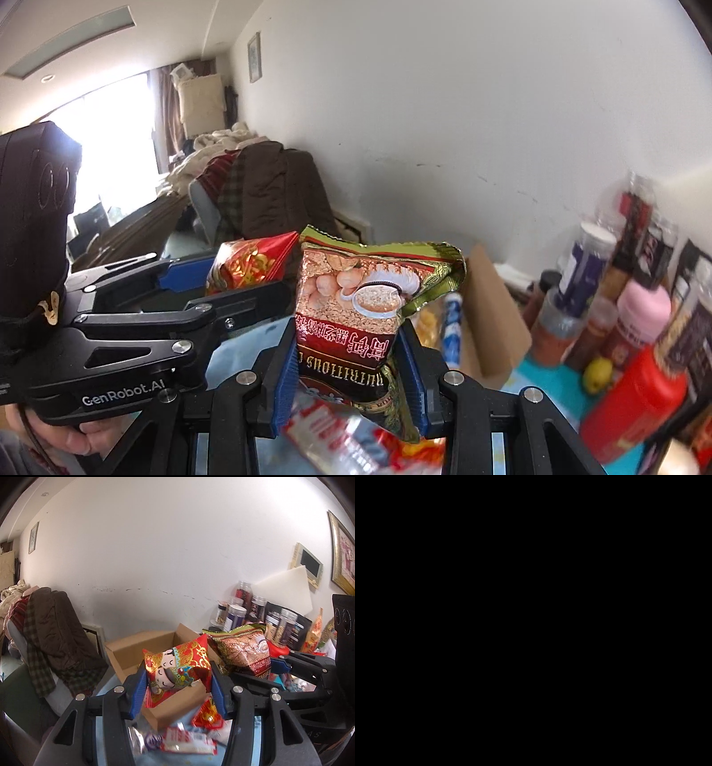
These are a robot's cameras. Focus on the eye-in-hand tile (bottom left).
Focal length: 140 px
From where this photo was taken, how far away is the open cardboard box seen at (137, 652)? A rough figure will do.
41 centimetres.
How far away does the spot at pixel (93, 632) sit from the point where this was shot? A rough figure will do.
84 centimetres.
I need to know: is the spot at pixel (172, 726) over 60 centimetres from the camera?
No.
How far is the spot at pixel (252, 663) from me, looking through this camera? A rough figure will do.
11 centimetres.
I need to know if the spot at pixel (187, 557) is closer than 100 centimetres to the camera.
Yes.
